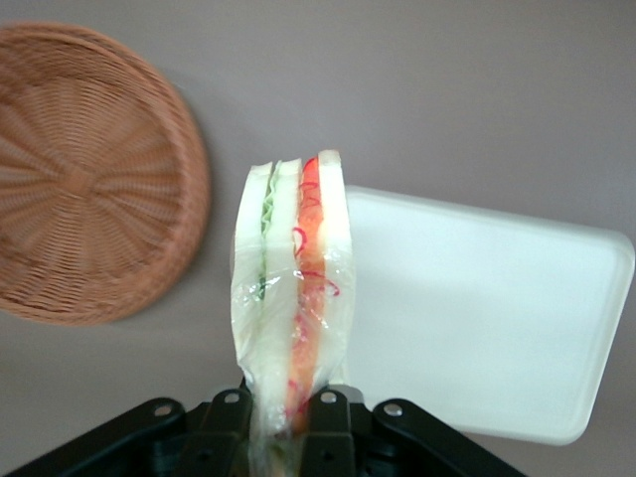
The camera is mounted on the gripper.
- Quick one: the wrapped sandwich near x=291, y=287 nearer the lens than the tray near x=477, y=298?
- yes
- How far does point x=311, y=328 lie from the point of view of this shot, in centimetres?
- 14.0 centimetres
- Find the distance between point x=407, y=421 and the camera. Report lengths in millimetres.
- 103 millimetres
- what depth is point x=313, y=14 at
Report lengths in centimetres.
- 41.2 centimetres
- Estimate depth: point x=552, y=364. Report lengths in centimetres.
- 47.8 centimetres
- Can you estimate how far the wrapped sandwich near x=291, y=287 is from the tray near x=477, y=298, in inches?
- 14.7 inches
